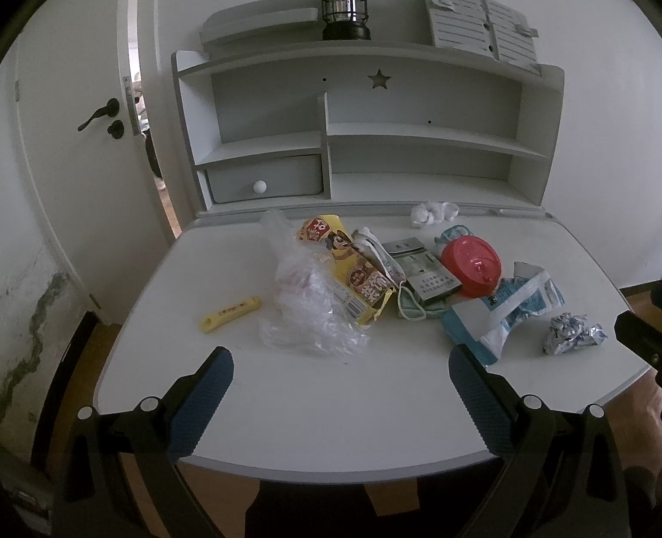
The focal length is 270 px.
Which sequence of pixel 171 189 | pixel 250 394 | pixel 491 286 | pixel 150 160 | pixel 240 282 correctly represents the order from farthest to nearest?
pixel 171 189
pixel 150 160
pixel 240 282
pixel 491 286
pixel 250 394

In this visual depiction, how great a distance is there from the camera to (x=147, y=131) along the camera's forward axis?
0.500m

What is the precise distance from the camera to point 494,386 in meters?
0.069

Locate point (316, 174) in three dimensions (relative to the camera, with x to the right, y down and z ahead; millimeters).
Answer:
(-28, -176, 475)

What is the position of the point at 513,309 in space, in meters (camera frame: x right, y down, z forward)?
(0.176, 0.039, 0.211)

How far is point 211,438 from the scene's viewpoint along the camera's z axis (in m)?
0.177

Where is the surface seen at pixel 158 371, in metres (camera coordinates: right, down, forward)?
(-0.184, 0.107, 0.224)

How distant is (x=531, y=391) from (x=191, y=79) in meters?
0.691

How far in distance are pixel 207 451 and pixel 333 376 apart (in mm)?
134

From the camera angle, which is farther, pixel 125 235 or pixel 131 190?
pixel 125 235

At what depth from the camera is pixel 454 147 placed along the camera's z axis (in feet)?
1.785

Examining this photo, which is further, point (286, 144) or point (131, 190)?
point (131, 190)

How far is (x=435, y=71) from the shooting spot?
429 millimetres

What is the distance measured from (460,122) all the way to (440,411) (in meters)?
0.596

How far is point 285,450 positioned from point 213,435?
2.58 inches

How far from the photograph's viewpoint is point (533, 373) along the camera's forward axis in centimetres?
19.8

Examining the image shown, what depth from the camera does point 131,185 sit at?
550mm

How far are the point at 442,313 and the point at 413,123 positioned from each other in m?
0.457

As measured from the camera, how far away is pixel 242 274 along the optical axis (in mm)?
339

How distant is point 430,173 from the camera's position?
592mm

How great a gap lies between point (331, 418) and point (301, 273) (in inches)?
5.08

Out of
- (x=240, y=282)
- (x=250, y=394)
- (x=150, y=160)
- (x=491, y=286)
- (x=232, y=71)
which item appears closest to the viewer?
(x=250, y=394)

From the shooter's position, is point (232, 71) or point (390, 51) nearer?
point (390, 51)
